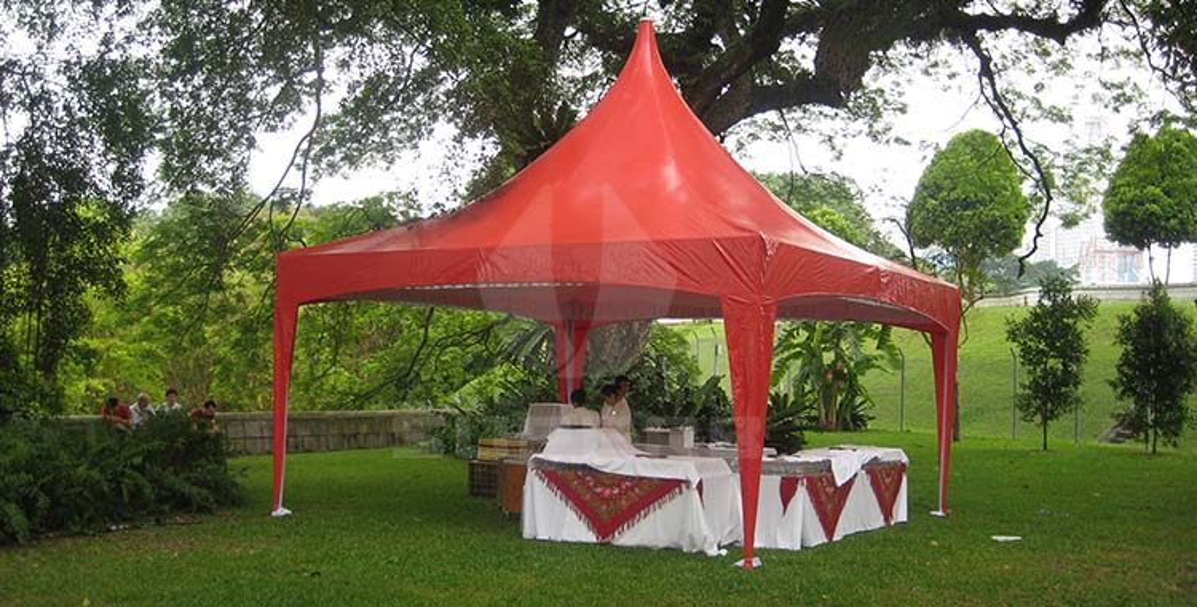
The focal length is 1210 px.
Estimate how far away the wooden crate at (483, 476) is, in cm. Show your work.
Opposite edges: (483, 460), (483, 497)
Real size ≈ 38.3 cm
Apparent size = 497 - 460 = 37 px
Depth = focal length × real size / apparent size = 1210 × 38.3 / 37 = 1252.5 cm
